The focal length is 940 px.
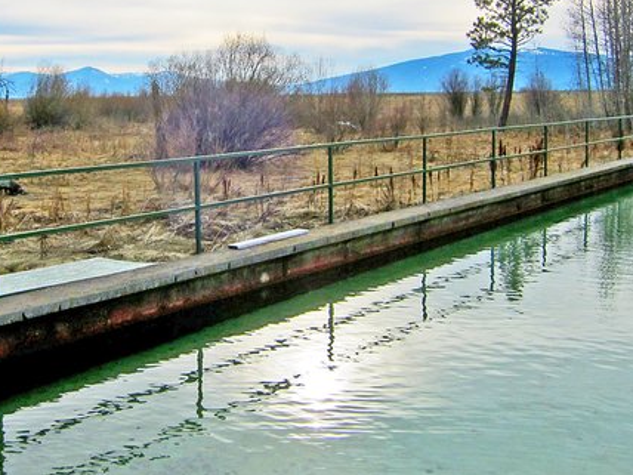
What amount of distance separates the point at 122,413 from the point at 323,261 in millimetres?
4126

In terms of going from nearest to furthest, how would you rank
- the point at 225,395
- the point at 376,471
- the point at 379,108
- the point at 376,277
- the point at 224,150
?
the point at 376,471 → the point at 225,395 → the point at 376,277 → the point at 224,150 → the point at 379,108

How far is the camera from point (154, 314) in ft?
23.7

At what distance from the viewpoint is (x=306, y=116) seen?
3135 cm

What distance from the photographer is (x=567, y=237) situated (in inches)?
472

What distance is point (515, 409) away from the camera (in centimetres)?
544

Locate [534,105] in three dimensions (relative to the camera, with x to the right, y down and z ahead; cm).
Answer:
(1084, -659, 4793)

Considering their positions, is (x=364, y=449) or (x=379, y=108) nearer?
(x=364, y=449)

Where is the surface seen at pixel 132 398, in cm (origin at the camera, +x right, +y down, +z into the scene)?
(-114, 100, 578)

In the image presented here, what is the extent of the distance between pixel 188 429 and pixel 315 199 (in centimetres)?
1015

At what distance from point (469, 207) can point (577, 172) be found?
5.06 meters

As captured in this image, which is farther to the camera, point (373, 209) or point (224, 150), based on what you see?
point (224, 150)

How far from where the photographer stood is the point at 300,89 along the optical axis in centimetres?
2267

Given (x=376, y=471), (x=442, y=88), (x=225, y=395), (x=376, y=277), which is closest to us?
(x=376, y=471)

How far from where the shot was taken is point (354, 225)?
33.1 feet

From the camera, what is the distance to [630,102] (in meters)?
37.6

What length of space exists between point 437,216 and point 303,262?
292cm

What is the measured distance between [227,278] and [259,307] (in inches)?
18.1

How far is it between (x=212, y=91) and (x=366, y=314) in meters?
11.6

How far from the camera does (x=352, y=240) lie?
9.80 metres

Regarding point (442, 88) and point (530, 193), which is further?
point (442, 88)

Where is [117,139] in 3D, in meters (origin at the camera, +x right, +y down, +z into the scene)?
(-6.60, -3.24, 30.82)

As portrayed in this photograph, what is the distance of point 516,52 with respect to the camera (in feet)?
164
